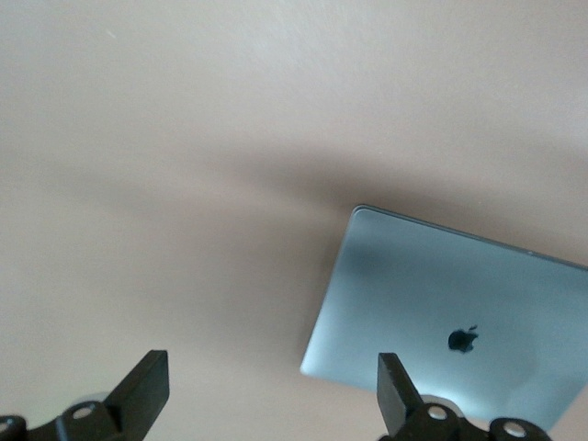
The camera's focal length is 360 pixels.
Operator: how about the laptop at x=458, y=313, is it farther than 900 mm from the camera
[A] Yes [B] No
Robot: B
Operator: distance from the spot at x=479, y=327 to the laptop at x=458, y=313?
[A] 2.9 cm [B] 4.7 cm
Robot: A
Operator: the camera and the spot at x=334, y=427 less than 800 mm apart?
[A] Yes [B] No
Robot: A
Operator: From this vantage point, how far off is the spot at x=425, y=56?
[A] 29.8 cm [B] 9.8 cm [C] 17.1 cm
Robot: A
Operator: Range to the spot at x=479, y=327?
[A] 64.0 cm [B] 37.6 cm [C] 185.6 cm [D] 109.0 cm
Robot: B
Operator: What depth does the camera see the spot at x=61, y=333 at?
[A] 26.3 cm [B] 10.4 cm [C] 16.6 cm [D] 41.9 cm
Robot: D
